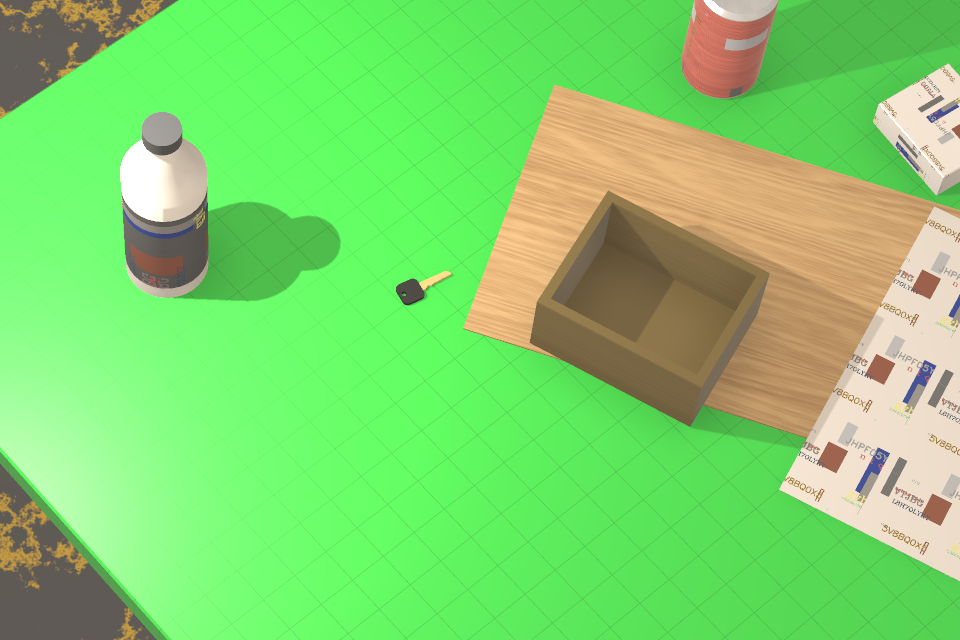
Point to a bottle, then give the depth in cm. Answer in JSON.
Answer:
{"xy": [165, 209], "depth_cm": 231.2}

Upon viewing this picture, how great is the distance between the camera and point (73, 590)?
3277mm

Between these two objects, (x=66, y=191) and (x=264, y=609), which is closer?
(x=264, y=609)

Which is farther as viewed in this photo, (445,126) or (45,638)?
(45,638)

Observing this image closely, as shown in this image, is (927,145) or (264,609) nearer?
(264,609)

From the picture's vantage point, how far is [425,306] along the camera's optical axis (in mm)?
2444

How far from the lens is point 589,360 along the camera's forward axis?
7.892 feet

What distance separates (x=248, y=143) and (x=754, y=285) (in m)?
0.433

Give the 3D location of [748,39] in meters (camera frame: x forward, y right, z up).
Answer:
(2.479, 0.216, 0.226)

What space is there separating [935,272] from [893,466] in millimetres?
182

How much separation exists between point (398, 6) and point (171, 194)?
0.362 metres

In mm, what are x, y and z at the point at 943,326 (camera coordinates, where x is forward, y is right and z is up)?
(2466, 372, -5)

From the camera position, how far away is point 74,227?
8.058 ft

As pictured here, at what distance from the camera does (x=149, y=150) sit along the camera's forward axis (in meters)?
2.277

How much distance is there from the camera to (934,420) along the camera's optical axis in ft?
7.955

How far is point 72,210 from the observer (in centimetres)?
246.4

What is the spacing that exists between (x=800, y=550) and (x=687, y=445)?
121 millimetres

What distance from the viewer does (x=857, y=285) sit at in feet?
8.134

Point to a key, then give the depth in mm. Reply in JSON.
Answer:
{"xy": [417, 288], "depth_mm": 2448}
